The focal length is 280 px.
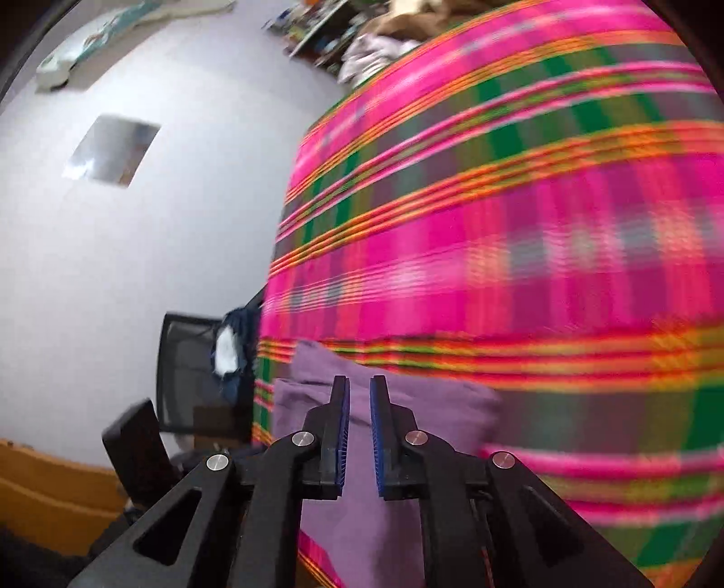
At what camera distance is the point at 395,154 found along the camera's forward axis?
25.2cm

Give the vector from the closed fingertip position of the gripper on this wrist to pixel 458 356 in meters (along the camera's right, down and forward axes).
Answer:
(0.062, -0.006, 0.041)

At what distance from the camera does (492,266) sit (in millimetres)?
161

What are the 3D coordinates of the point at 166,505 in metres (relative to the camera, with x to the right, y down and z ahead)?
(-0.046, 0.046, 0.041)

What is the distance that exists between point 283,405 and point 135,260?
100.3 cm

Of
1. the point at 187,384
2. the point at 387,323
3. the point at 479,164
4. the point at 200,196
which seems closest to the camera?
the point at 479,164

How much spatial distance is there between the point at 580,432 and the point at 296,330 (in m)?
0.312

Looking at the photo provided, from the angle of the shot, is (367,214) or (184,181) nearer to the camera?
(367,214)

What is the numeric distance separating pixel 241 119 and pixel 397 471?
1680 mm

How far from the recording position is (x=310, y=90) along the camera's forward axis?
1.546 metres

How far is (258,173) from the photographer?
1203 mm

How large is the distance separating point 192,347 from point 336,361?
803 millimetres

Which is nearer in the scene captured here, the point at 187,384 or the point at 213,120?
the point at 187,384

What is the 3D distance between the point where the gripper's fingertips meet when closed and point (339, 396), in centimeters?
3.2

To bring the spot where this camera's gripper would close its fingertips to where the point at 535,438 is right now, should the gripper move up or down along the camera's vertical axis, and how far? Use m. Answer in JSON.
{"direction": "down", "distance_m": 0.034}

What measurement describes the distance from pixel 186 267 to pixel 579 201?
116.1 cm

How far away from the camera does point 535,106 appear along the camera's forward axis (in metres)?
0.136

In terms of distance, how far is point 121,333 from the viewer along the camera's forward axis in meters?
0.743

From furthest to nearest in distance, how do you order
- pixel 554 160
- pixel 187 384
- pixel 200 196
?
pixel 200 196 → pixel 187 384 → pixel 554 160

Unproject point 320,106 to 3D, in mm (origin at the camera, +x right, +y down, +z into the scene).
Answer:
(-280, -1441, 1584)

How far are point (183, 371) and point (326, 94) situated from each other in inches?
81.52

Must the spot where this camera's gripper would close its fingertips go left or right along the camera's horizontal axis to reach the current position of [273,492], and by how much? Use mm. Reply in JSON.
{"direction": "left", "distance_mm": 20}

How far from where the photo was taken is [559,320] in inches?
4.84

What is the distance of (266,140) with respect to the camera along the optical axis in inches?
49.51

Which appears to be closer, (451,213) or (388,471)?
(388,471)

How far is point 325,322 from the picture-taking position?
0.968ft

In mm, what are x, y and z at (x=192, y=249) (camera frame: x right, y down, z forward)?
(-673, -241, 963)
